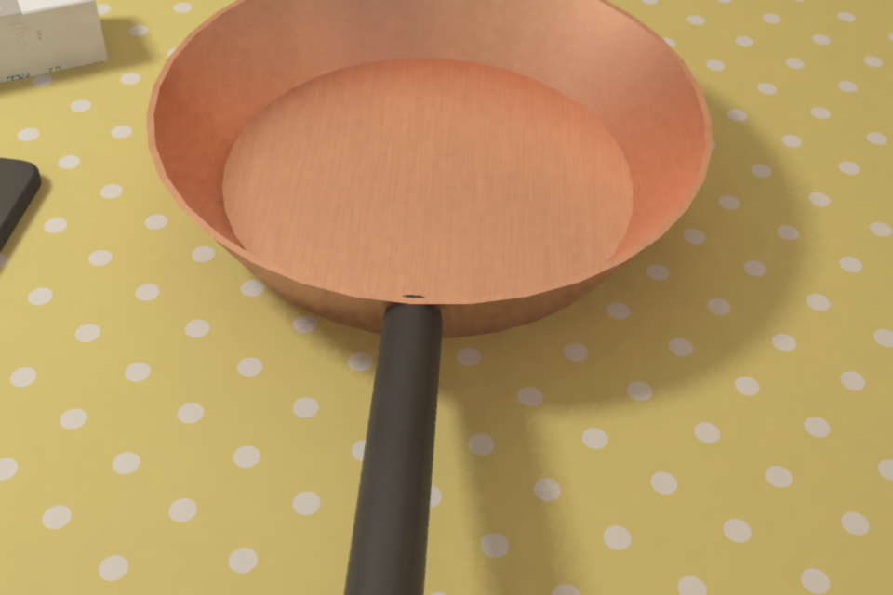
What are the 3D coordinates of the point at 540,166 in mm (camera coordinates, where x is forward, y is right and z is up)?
(529, 44, 60)

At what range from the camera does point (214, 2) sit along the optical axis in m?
0.62

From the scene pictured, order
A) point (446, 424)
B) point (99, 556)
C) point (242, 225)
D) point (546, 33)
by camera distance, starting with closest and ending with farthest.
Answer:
point (99, 556) → point (446, 424) → point (242, 225) → point (546, 33)

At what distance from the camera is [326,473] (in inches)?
16.19

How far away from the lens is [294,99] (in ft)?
1.83

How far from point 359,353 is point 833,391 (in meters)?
0.18

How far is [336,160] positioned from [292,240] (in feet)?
0.18

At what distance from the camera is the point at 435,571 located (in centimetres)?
38.5

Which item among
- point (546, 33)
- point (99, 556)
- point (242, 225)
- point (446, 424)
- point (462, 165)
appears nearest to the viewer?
point (99, 556)

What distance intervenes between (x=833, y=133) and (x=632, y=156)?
108 millimetres

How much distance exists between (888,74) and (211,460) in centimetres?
40.5

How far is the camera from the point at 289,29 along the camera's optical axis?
55.9cm

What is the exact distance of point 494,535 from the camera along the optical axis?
0.40m

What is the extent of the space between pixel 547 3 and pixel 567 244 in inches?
5.62

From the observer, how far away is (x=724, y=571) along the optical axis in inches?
15.33

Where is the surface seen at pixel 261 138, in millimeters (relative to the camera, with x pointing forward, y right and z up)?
(536, -86, 75)

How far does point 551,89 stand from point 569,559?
0.866ft

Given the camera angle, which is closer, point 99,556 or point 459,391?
point 99,556

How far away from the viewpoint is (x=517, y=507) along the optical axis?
404mm

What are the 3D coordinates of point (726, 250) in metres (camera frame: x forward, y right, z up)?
(0.500, 0.122, 0.020)

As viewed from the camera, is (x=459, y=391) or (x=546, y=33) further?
(x=546, y=33)

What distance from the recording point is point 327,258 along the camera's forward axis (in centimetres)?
48.2
